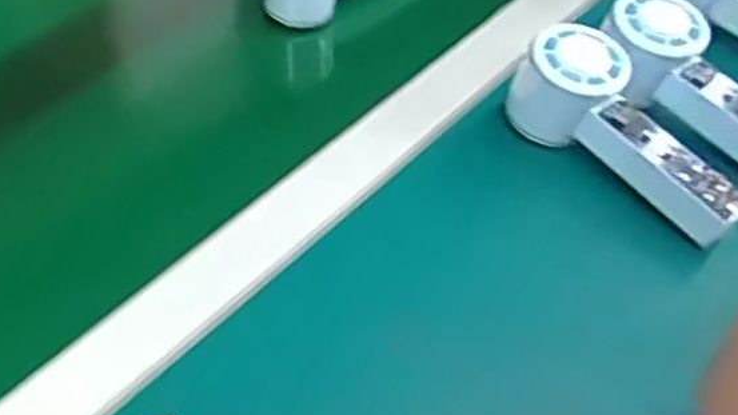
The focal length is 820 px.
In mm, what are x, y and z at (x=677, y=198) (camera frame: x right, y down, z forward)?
(175, -7, 535)

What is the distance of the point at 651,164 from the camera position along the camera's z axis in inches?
21.11

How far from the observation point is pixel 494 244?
1.754 feet

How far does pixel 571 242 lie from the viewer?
0.544m

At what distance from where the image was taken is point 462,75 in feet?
2.062

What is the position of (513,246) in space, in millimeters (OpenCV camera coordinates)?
(84, 23, 538)

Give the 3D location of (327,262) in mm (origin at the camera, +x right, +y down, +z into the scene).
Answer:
(-27, 32, 495)

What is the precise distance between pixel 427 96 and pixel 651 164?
148mm

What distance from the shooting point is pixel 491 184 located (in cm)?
55.2

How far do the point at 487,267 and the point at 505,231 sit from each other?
3.1 centimetres

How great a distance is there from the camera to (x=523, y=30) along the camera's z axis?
0.681 metres

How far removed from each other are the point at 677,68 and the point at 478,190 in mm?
146

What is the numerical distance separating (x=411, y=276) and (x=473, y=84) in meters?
0.184

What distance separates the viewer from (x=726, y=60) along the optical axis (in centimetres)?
66.1

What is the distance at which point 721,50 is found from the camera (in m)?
0.663

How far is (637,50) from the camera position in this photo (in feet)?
1.860

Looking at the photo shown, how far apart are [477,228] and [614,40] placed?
151mm

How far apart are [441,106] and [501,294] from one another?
150mm
